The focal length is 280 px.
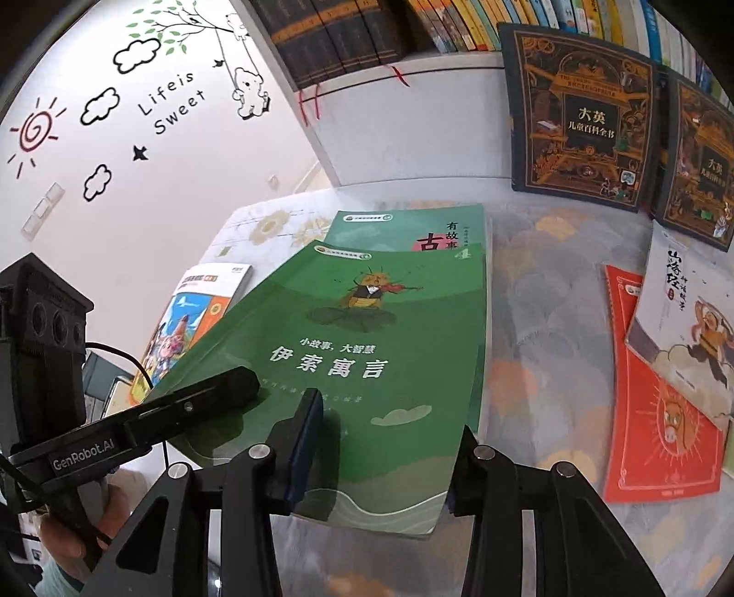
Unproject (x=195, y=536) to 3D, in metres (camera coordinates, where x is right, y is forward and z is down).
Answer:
(-0.045, 0.047, 0.054)

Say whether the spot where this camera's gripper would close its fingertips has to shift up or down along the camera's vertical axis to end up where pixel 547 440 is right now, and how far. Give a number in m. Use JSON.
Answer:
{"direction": "down", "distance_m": 0.051}

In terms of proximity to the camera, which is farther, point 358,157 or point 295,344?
point 358,157

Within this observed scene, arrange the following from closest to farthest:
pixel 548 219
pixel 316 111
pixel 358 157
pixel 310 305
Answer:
pixel 310 305 < pixel 548 219 < pixel 316 111 < pixel 358 157

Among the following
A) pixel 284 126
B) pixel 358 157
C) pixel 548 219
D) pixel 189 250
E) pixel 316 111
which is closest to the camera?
pixel 548 219

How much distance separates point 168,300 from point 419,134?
4.562 ft

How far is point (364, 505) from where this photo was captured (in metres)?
0.08

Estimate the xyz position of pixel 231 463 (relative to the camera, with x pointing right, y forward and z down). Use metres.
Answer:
(-0.040, 0.068, 0.040)

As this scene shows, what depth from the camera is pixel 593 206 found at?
0.877 ft

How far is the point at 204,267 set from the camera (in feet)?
1.41

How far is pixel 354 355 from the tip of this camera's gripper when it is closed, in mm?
31

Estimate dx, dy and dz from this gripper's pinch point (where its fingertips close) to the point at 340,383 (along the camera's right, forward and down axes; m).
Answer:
(-0.015, 0.007, -0.008)

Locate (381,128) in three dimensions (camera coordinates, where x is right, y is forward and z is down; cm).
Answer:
(1.7, 33.3, -28.0)

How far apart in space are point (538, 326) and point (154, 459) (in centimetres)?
50.0

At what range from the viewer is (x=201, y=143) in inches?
44.06

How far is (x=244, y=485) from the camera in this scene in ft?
0.20

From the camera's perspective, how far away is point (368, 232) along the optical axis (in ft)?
0.93

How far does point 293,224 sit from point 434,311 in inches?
13.90

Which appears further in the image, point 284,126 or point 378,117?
point 284,126

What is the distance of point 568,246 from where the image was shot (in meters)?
0.25

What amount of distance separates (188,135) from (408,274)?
5.335ft

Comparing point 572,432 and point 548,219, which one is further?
point 548,219

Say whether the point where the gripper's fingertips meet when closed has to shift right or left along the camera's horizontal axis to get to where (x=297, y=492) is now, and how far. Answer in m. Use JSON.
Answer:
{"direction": "left", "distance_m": 0.021}

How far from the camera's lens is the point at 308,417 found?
95mm

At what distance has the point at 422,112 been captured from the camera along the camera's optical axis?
0.29 meters

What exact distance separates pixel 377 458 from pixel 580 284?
25.9 cm

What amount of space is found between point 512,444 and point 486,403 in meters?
0.04
